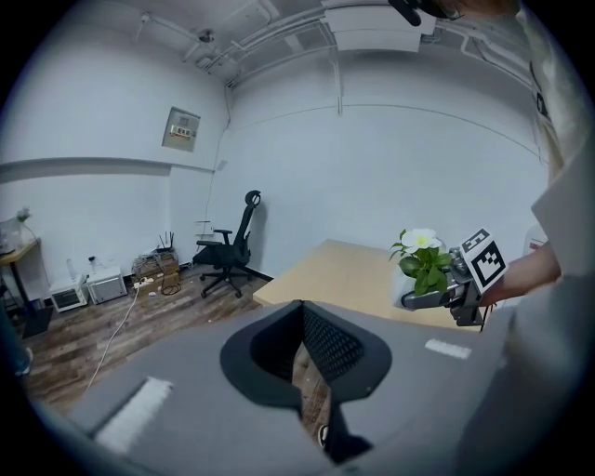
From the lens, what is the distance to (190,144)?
4.461ft

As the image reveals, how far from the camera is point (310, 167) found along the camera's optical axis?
1.311m

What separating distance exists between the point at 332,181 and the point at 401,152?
0.667 m

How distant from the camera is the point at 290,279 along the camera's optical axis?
52.2 centimetres

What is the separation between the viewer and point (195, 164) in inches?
59.75

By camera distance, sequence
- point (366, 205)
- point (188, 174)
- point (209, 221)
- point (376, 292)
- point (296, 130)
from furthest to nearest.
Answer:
point (209, 221) → point (188, 174) → point (296, 130) → point (366, 205) → point (376, 292)

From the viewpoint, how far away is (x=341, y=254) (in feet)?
2.904

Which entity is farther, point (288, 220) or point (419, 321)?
point (288, 220)

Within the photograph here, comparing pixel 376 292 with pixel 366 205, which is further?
pixel 366 205

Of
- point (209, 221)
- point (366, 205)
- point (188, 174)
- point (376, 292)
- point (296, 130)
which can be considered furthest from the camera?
point (209, 221)

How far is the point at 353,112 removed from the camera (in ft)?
3.373

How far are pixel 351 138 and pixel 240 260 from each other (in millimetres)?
1598

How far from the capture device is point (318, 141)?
4.028 ft

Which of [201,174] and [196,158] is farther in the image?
[201,174]

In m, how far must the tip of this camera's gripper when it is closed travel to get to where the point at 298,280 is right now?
0.427

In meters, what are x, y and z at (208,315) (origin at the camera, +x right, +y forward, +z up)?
(-0.836, 1.068, -0.740)

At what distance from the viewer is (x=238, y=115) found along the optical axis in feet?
5.264

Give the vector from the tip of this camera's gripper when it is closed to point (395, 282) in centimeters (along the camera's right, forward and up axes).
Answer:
(17.5, 12.0, -3.5)

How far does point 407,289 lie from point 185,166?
228.9 cm

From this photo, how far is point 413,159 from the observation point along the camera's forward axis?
0.899 meters

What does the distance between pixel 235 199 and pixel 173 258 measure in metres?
1.147

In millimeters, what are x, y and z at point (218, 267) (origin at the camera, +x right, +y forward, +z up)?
(-806, 1288, -317)

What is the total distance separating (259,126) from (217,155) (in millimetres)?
779

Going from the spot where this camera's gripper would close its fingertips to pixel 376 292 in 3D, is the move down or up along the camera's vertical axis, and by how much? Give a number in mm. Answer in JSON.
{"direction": "down", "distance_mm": 158}

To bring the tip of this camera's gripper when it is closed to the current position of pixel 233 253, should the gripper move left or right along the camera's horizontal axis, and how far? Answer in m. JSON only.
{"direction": "left", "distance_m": 0.657}

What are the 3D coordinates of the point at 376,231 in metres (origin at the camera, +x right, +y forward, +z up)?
(0.682, 1.140, 0.035)

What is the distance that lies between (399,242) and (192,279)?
2330 millimetres
